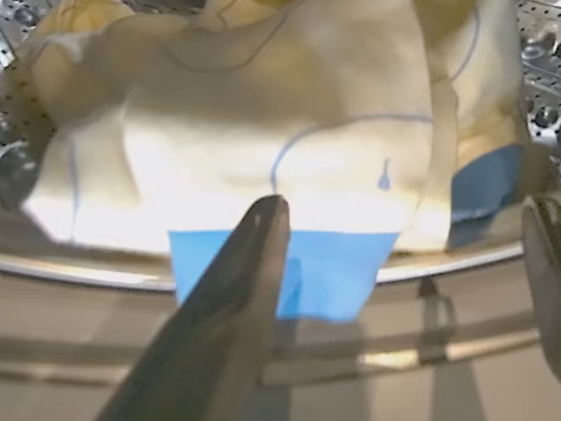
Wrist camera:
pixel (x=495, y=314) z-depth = 164 mm
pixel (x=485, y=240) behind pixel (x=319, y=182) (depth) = 23 mm
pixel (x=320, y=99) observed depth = 150 mm
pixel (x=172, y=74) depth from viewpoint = 159 mm
